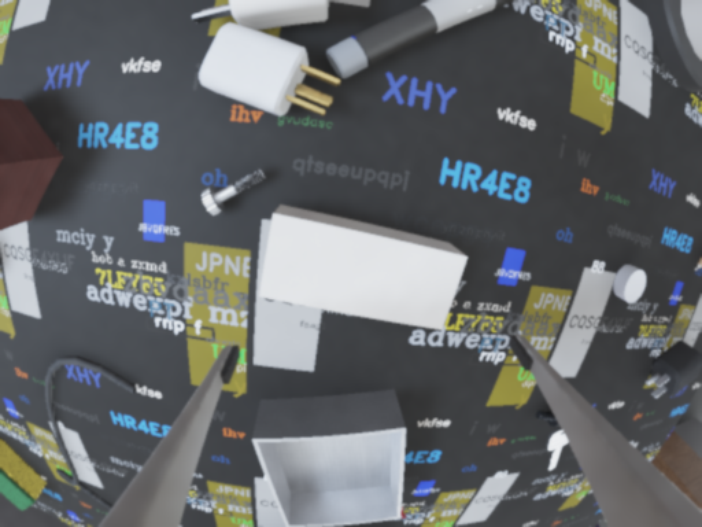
I need to know which is nearer the camera, the tray near (333, 465) or the bolt near (218, 198).

The bolt

Which one is closer up, the marker near (403, 32) or the cap near (630, 283)?

The marker

Find the distance between the block near (359, 268) and the camera. Measure in meters. A rough figure will do.

0.14 meters

the depth at the charger near (261, 70)? Measure in meters. A rough figure will do.

0.10 meters

